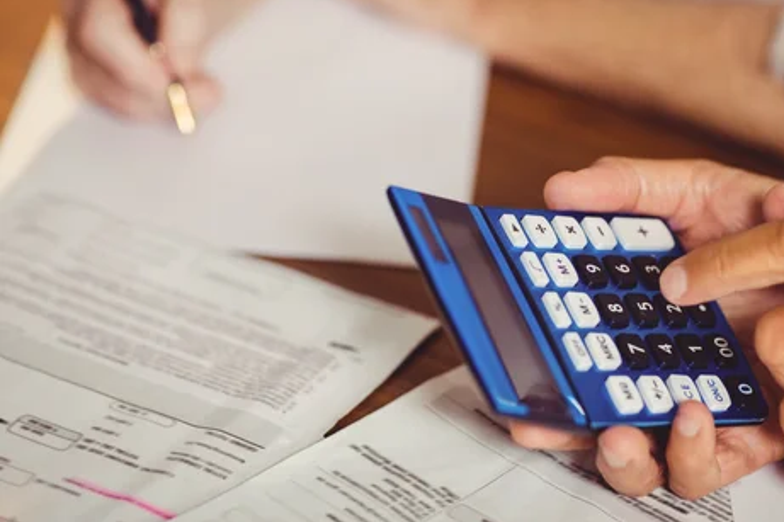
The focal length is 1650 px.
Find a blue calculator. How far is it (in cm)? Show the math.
Position in the image: (575, 317)
Endpoints: (388, 194), (766, 412)
Apparent span = sqrt((766 - 388)^2 + (412 - 194)^2) = 436 px
Real span ≈ 14.9 cm
Depth = focal length * real span / apparent span = 1650 * 14.9 / 436 = 56.4 cm
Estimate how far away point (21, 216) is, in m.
0.658
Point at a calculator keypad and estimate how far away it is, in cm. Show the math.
Position in the image: (623, 313)
Endpoints: (487, 211), (752, 412)
Apparent span = sqrt((752 - 487)^2 + (412 - 211)^2) = 333 px
Real span ≈ 11.6 cm
Depth = focal length * real span / apparent span = 1650 * 11.6 / 333 = 57.5 cm
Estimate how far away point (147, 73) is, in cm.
73.2
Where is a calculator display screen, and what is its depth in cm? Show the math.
Position in the image: (499, 308)
Endpoints: (437, 198), (553, 415)
Apparent span = sqrt((553 - 437)^2 + (415 - 198)^2) = 246 px
Real span ≈ 8.2 cm
Depth = focal length * real span / apparent span = 1650 * 8.2 / 246 = 55.0 cm
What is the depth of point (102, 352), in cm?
59.0
